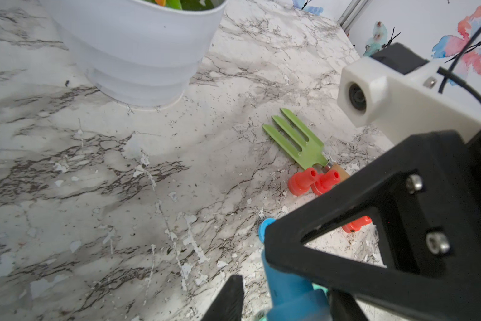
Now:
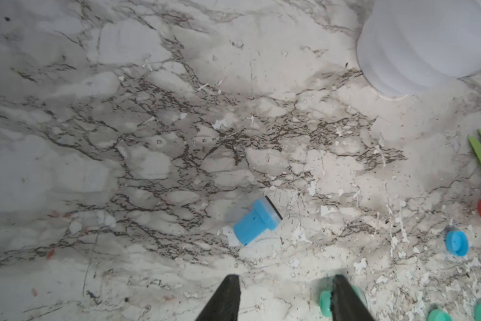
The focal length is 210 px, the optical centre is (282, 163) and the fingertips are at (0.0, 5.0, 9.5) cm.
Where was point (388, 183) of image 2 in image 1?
[164, 204]
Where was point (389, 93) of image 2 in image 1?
[147, 103]
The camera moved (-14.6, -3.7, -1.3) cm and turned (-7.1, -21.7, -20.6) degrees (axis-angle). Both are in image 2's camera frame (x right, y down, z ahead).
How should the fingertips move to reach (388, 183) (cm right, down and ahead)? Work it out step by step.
Match in image 1: (164, 204)
Lens distortion: small
Corrected for the turn = (164, 204) rotated by (7.1, 21.7, 20.6) degrees = (251, 149)
Disparity in x = 251 - 388 = -137 px
Pixels from centre = 251 - 282 = -31 px
Depth = (focal length · move right - pixels from centre · move ahead) / disparity = (210 · (-14.6) - (-31) · (-1.3)) / (-137) = (-3066 - 40.3) / (-137) = -3106.3 / (-137) = 22.7 cm
Right of the camera ≈ 11.4 cm
Down from the camera ≈ 2.0 cm
From the fingertips = (right, down, depth) - fingertips = (11.4, 2.0, 22.7) - (0.0, 5.0, 9.5) = (11.4, -3.0, 13.2) cm
Between the fingers? no
